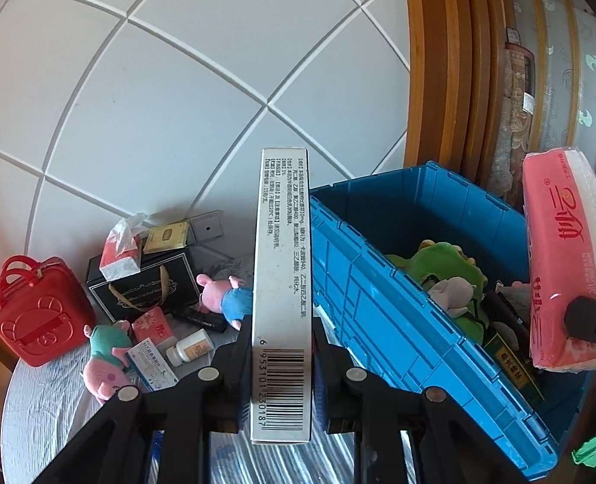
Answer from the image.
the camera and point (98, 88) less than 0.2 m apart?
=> no
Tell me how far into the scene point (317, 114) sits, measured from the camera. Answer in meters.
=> approx. 0.664 m
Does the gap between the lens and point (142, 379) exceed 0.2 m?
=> yes
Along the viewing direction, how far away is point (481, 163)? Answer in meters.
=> approx. 0.857 m
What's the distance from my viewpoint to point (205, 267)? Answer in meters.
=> approx. 0.765 m
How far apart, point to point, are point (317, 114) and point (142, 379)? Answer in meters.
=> approx. 0.775 m
